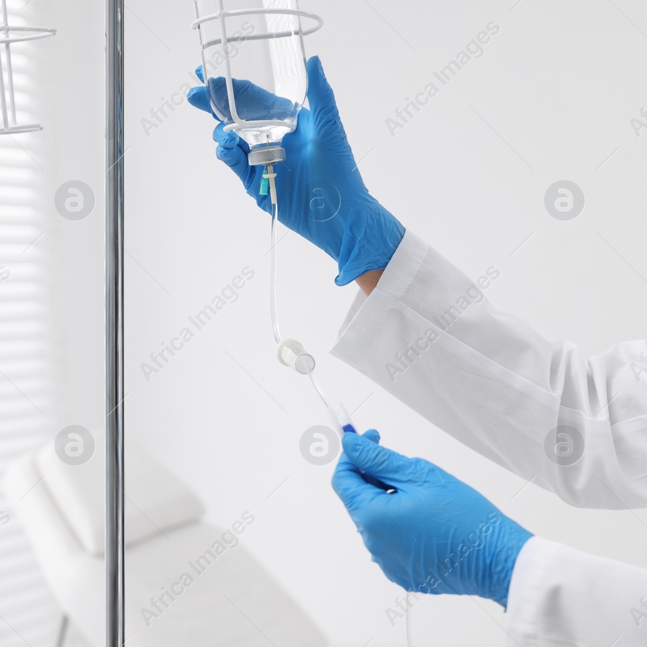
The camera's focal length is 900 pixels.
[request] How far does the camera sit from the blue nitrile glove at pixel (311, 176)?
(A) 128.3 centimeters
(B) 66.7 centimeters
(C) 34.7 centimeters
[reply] B
